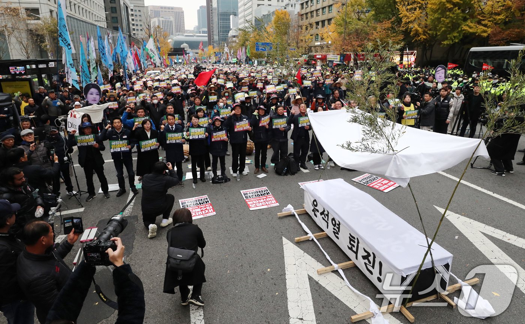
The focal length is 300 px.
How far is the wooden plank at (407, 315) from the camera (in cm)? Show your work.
Edge pixels: (400, 307), (414, 321)
True span ≈ 28.0 cm
Span in pixels = √((414 − 400)² + (321 − 307)²) = 20 px
Depth = focal length × true span ÷ span in pixels = 300 × 28.0 ÷ 20 = 420.0 cm
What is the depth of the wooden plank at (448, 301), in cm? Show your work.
Edge pixels: (439, 293), (456, 307)
True span ≈ 31.9 cm
Span in pixels = √((456 − 439)² + (307 − 293)²) = 22 px
Depth = focal length × true span ÷ span in pixels = 300 × 31.9 ÷ 22 = 435.0 cm
